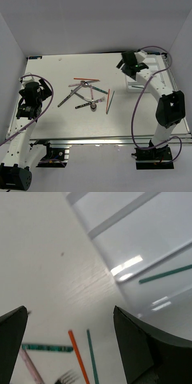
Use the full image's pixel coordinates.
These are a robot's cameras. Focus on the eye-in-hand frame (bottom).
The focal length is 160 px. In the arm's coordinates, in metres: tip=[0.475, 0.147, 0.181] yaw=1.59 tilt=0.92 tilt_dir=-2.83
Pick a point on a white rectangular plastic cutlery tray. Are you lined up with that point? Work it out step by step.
White rectangular plastic cutlery tray: pixel (126, 214)
Going straight down, the gripper lands at: (104, 300)
Offset right in the image: about 0.039 m
Offset up in the image: about 0.152 m
Image right, in the arm's axes = (cos(yaw), sin(yaw)) = (cos(1.59), sin(1.59)) = (-0.019, 1.000)
Image up, in the arm's axes = (-sin(yaw), cos(yaw)) = (-1.000, -0.019)
Move = offset right * image right + offset up * image up = 0.039 * (-0.019, 1.000) + 0.152 * (-1.000, -0.019) = (-0.153, 0.036) m
Goal = tip + move = (0.475, 0.147) + (-0.153, 0.036) = (0.322, 0.183) m
Distance to move = sqrt((-0.153)^2 + 0.036^2) = 0.157 m
Lined up (within 0.02 m)? 0.157 >= 0.02, so no
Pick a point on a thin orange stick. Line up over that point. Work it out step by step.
Thin orange stick: pixel (78, 358)
Going straight down, the gripper lands at: (104, 300)
Offset right in the image: about -0.052 m
Offset up in the image: about -0.120 m
Image right, in the arm's axes = (cos(yaw), sin(yaw)) = (cos(1.59), sin(1.59)) = (-0.019, 1.000)
Image up, in the arm's axes = (-sin(yaw), cos(yaw)) = (-1.000, -0.019)
Move = offset right * image right + offset up * image up = -0.052 * (-0.019, 1.000) + (-0.120) * (-1.000, -0.019) = (0.121, -0.050) m
Goal = tip + move = (0.475, 0.147) + (0.121, -0.050) = (0.596, 0.097) m
Distance to move = sqrt(0.121^2 + (-0.050)^2) = 0.131 m
Lined up already (within 0.02 m)? 0.131 >= 0.02, so no
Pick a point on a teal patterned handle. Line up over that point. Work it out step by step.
Teal patterned handle: pixel (45, 347)
Going straight down, the gripper lands at: (104, 300)
Offset right in the image: about -0.128 m
Offset up in the image: about -0.108 m
Image right, in the arm's axes = (cos(yaw), sin(yaw)) = (cos(1.59), sin(1.59)) = (-0.019, 1.000)
Image up, in the arm's axes = (-sin(yaw), cos(yaw)) = (-1.000, -0.019)
Move = offset right * image right + offset up * image up = -0.128 * (-0.019, 1.000) + (-0.108) * (-1.000, -0.019) = (0.110, -0.126) m
Goal = tip + move = (0.475, 0.147) + (0.110, -0.126) = (0.585, 0.021) m
Distance to move = sqrt(0.110^2 + (-0.126)^2) = 0.167 m
Lined up already (within 0.02 m)? 0.167 >= 0.02, so no
